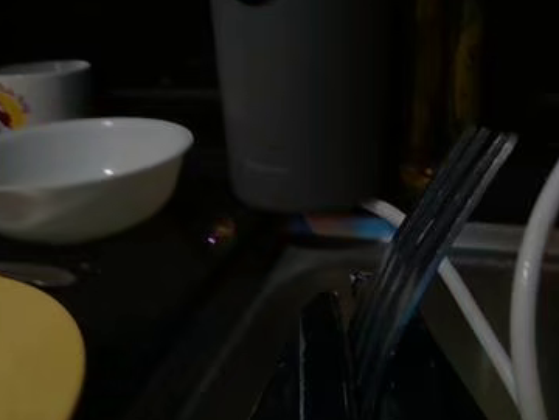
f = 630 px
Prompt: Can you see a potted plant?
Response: No.

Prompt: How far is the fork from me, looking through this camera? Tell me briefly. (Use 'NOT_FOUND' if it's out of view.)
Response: Around 0.078 m.

